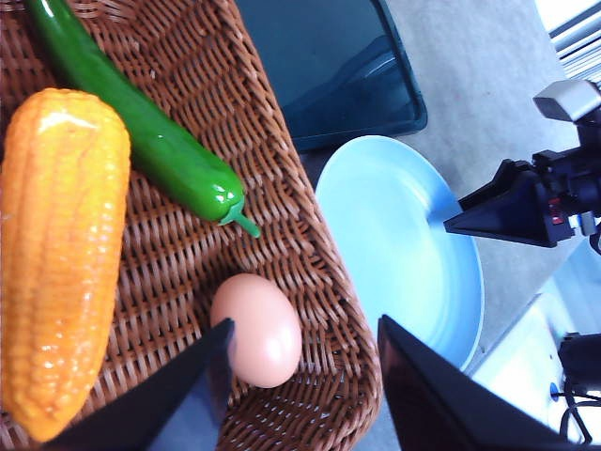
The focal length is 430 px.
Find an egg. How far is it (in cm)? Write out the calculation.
Position in the image: (264, 351)
Edges: (233, 276), (283, 381)
Span in pixels = √((283 − 233)² + (381 − 276)²) = 116 px
Real span ≈ 6.0 cm
Depth = focal length × real span / span in pixels = 430 × 6.0 / 116 = 22.2 cm
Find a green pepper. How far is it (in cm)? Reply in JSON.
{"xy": [191, 174], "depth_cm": 21.9}
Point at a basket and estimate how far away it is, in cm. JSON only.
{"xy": [186, 51], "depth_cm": 25.0}
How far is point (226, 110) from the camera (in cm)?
24.7
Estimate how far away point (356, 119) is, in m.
0.380
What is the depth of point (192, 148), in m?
0.224
